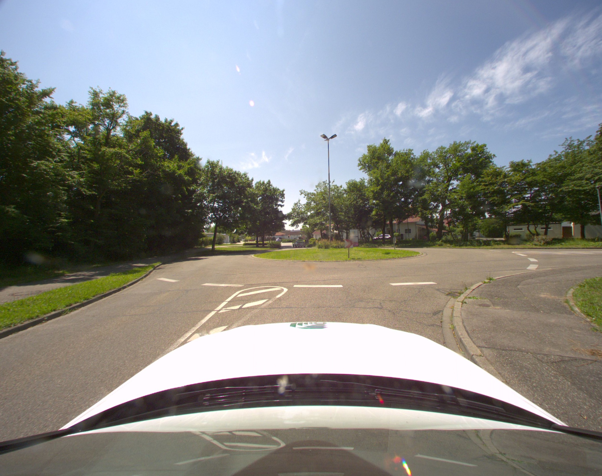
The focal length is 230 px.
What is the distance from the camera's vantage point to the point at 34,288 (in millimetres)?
7515

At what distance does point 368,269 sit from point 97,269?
13.8 m

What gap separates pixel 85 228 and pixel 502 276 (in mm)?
21827

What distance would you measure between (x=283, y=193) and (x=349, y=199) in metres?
13.9

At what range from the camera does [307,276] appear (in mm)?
8373

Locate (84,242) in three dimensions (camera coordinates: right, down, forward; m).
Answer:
(-15.51, 0.40, 15.85)

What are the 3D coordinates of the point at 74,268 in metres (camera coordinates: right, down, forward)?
(-12.26, 1.67, 11.95)

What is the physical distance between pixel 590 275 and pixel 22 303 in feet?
49.6

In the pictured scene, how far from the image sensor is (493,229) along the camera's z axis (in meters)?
59.0

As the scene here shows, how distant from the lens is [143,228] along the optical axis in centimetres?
1784

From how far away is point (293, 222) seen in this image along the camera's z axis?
4593 cm

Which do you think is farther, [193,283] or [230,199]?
[230,199]

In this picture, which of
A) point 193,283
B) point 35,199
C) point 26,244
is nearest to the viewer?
point 193,283

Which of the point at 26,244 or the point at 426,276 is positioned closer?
the point at 426,276

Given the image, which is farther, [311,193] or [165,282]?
[311,193]

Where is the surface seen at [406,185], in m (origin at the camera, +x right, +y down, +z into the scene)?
(14.75, -7.37, 32.70)

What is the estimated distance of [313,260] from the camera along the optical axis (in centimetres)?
1313

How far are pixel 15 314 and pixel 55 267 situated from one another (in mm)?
9465

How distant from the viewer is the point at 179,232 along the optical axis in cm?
3160

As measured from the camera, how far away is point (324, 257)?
45.4 feet

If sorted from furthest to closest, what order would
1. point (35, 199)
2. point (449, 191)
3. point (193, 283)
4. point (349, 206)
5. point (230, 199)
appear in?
point (349, 206), point (449, 191), point (230, 199), point (35, 199), point (193, 283)

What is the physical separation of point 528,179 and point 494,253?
44.5ft

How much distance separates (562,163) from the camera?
76.3 feet
